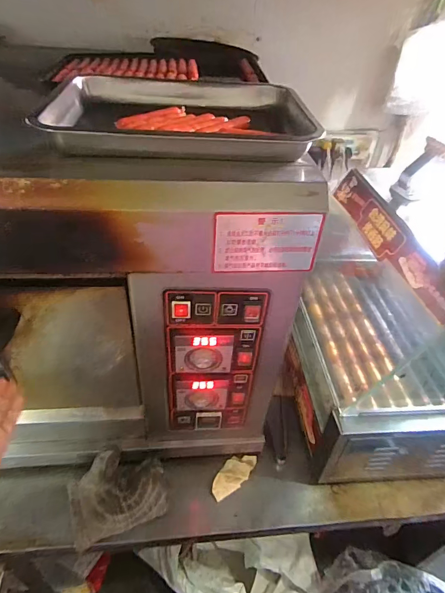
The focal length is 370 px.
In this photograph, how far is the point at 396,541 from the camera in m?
1.104

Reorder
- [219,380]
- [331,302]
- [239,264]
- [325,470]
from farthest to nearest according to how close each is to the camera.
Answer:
[331,302] > [325,470] > [219,380] > [239,264]

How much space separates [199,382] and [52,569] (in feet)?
2.645

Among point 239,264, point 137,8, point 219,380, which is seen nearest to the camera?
point 239,264

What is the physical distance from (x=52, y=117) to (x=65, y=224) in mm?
158

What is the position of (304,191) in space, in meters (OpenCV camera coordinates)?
(0.095, -0.121, 0.430)

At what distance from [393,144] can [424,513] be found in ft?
3.715

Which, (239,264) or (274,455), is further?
(274,455)

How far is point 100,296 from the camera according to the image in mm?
522

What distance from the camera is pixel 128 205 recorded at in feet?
1.325

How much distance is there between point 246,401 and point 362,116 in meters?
1.081

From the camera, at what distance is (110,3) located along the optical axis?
108.1 cm

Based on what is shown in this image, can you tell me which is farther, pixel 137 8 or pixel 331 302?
pixel 137 8

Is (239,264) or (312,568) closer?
(239,264)

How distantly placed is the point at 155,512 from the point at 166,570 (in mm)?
466

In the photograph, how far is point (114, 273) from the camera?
0.485 meters

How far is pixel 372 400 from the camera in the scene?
74.8cm

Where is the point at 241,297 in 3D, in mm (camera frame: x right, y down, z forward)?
(26, 1, 530)

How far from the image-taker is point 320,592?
96.5 centimetres

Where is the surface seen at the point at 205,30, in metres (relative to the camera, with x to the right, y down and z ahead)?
(-0.050, -0.793, 1.115)

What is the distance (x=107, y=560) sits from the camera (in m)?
1.089

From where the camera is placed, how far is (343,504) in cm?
75.4

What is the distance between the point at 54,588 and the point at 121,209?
3.660 ft
